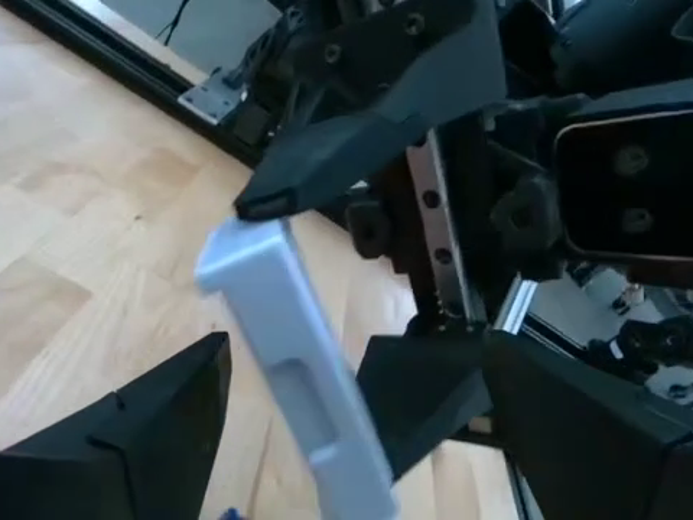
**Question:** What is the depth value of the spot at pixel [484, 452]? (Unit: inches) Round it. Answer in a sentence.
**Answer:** The spot at pixel [484, 452] sits about 17 inches away.

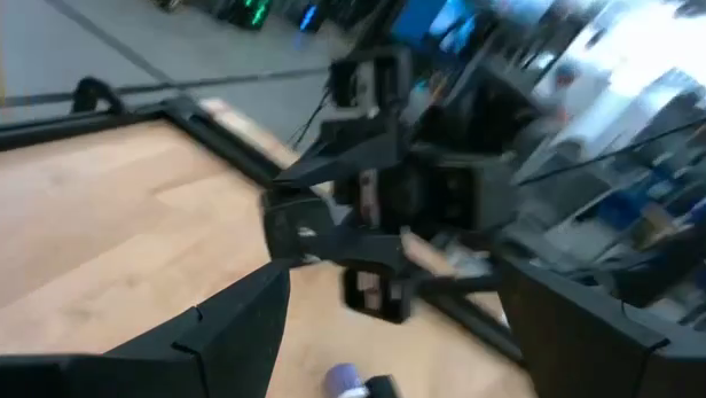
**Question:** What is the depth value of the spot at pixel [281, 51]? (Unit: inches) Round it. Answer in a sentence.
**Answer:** The spot at pixel [281, 51] sits about 193 inches away.

